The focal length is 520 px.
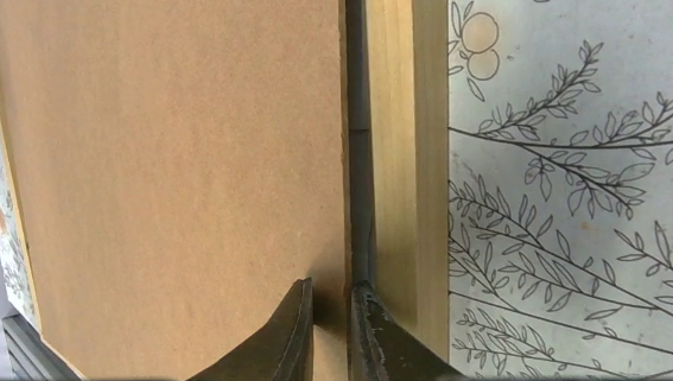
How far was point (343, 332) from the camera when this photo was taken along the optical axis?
16.0 centimetres

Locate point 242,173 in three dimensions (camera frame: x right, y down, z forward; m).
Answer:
(-0.034, -0.006, 0.186)

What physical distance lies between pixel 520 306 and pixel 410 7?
8.1 cm

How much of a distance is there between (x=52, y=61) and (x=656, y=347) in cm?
32.3

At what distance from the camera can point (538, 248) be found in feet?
0.417

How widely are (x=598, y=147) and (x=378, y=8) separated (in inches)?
2.53

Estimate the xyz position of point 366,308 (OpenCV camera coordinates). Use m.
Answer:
(0.007, 0.027, 0.115)

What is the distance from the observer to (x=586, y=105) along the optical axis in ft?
0.377

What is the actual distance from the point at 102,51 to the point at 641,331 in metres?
0.250

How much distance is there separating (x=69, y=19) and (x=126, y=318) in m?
0.164

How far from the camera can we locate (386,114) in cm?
13.9

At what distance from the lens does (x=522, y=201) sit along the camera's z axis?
0.421ft

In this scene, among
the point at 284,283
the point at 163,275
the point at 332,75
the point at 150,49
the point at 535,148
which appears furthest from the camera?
the point at 163,275

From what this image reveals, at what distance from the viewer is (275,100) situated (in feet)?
0.548

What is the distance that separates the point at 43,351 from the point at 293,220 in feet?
1.595

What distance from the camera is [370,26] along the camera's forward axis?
13.8 centimetres

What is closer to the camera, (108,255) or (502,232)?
(502,232)

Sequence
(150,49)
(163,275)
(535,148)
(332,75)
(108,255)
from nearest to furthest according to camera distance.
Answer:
1. (535,148)
2. (332,75)
3. (150,49)
4. (163,275)
5. (108,255)

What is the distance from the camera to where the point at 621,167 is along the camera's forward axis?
11.2cm

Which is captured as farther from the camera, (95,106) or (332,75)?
(95,106)

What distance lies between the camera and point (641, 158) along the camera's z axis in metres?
0.108

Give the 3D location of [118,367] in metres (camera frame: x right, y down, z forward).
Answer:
(-0.135, 0.109, 0.307)

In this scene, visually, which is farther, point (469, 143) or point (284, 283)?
point (284, 283)
